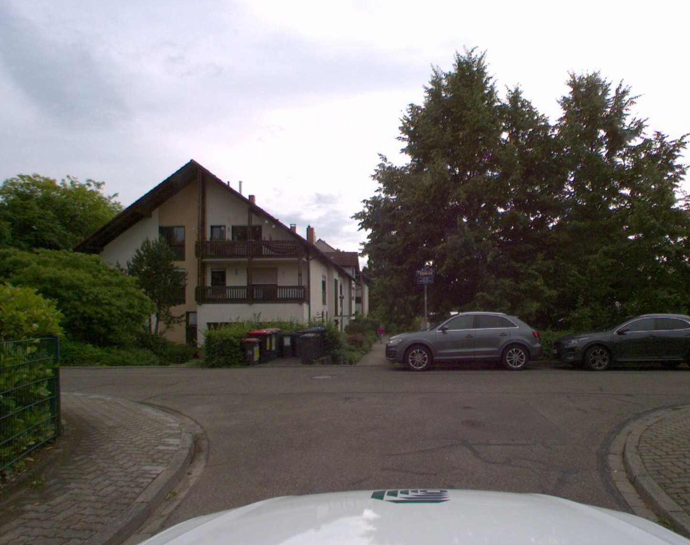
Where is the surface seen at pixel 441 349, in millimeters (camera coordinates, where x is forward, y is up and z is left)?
(12071, -2017, -2596)

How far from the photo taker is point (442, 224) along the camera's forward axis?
1617cm

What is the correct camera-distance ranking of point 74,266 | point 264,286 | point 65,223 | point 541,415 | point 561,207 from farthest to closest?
point 65,223 > point 264,286 > point 74,266 > point 561,207 > point 541,415

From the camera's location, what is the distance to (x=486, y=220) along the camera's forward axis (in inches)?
712

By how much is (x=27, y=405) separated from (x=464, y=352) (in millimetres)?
9644

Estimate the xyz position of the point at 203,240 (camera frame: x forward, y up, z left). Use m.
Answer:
(31.35, 1.94, 8.80)

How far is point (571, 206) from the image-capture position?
15965 millimetres

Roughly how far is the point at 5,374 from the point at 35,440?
833mm

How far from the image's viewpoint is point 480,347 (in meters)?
12.0

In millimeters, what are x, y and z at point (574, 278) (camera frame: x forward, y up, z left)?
(15164, -185, -7901)

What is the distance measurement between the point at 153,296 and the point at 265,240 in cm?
762

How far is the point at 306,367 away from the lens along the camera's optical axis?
14.3m

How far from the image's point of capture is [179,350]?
26.5 metres

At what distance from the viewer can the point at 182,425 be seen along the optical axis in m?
6.60

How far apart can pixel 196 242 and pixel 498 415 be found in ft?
92.9

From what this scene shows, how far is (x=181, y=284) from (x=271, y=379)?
890 inches

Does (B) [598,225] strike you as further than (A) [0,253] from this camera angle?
No

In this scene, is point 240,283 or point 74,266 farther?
point 240,283

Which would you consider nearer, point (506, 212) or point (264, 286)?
point (506, 212)

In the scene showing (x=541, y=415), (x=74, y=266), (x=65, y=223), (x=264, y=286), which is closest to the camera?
(x=541, y=415)

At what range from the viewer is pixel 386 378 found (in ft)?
34.5

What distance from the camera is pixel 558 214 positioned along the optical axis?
16.3m

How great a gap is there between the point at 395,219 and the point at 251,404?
11.2 metres
